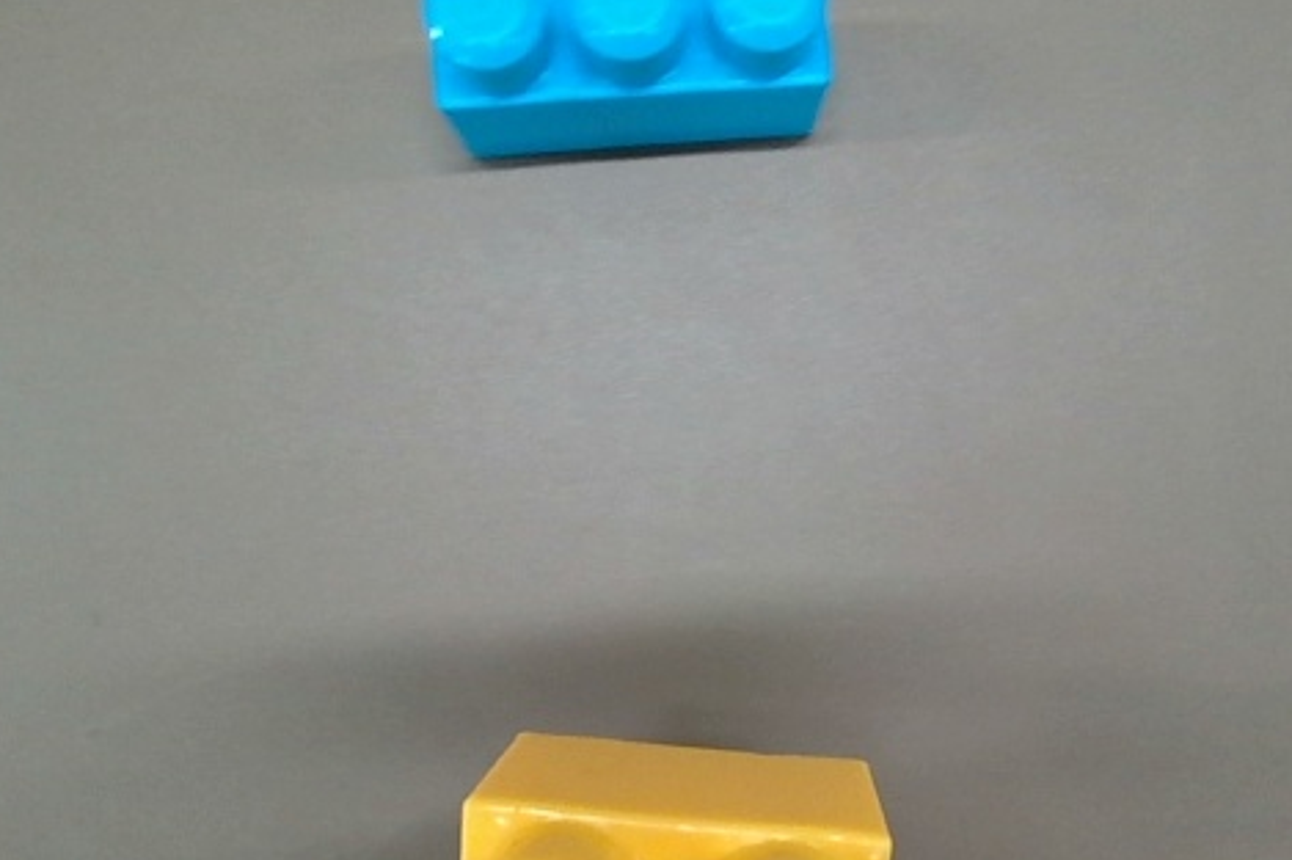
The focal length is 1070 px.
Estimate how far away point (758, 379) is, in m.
0.293
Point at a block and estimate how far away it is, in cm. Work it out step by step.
Location: (634, 48)
Endpoints: (430, 57), (824, 31)
Apparent size = sqrt((824 - 430)^2 + (57 - 31)^2) = 395 px
True size: about 9.0 cm
Depth = focal length * true size / apparent size = 1070 * 9.0 / 395 = 24.4 cm
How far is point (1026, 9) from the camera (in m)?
0.293
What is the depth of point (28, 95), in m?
0.277
